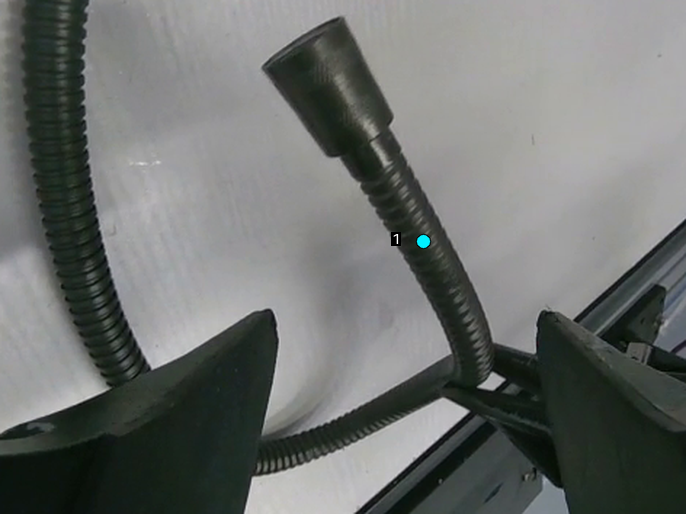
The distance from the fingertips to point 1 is 2.2 cm.
